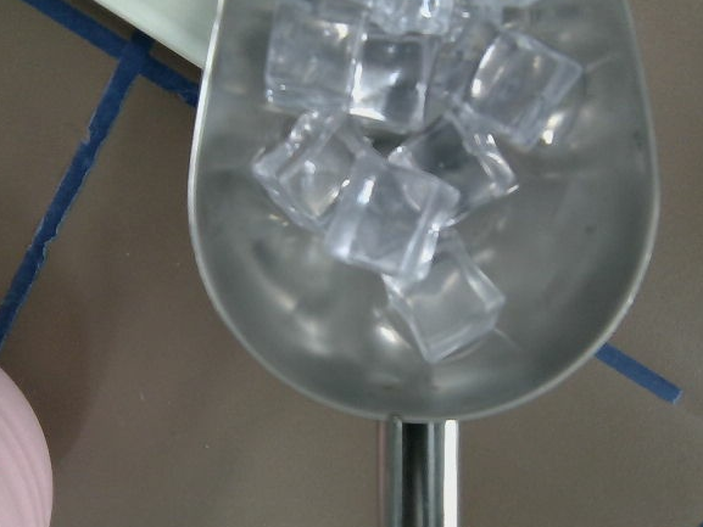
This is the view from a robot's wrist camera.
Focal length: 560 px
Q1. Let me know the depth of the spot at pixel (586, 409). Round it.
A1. It's 30 cm away.

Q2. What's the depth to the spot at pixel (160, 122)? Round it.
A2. 27 cm or so.

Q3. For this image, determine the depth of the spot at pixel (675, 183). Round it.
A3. The depth is 27 cm.

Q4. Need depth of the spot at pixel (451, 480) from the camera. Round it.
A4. That's 10 cm.

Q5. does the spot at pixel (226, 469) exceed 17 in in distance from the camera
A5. No

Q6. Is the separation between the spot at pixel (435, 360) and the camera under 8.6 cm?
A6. No

